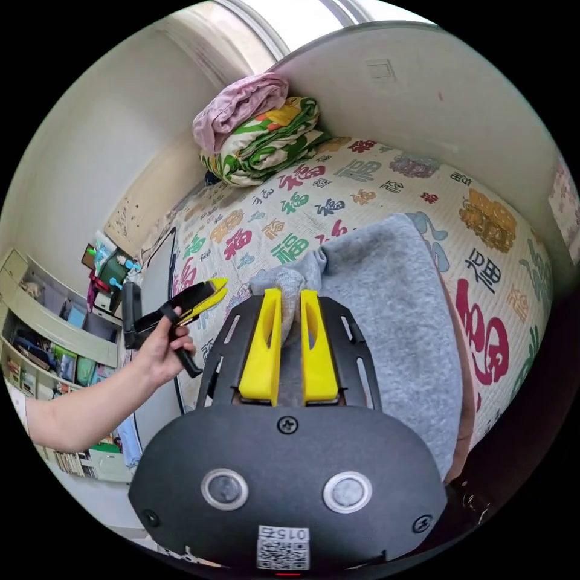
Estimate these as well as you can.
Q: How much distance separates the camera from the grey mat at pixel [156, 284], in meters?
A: 0.893 m from the camera.
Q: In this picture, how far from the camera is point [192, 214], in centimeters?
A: About 117.7 cm.
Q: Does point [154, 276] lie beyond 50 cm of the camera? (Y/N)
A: Y.
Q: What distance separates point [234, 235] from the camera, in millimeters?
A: It's roughly 684 mm from the lens.
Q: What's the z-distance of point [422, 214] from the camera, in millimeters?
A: 349 mm, roughly.
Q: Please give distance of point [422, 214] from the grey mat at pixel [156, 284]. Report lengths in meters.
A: ~1.346 m
